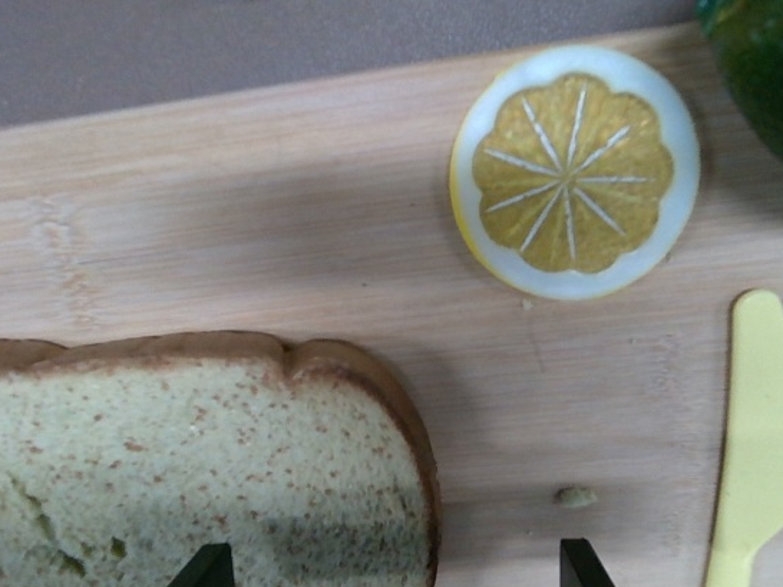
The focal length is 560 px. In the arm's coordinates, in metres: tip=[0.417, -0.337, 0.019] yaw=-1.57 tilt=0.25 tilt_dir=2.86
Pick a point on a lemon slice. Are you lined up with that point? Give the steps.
Lemon slice: at (577, 157)
Where the gripper would land: (398, 548)
Gap right in the image ≈ 0.045 m
Gap up in the image ≈ 0.109 m
Image right, in the arm's axes = (cos(yaw), sin(yaw)) = (cos(-1.57), sin(-1.57)) = (0.001, -1.000)
Image up, in the arm's axes = (-sin(yaw), cos(yaw)) = (1.000, 0.001)
Move = gap right × image right + gap up × image up = 0.045 × (0.001, -1.000) + 0.109 × (1.000, 0.001) = (0.109, -0.045) m
Target = tip + move = (0.417, -0.337) + (0.109, -0.045) = (0.526, -0.382) m
Distance to move = √(0.109² + (-0.045)²) = 0.118 m
Lined up (within 0.02 m)? 0.118 ≥ 0.02, so no
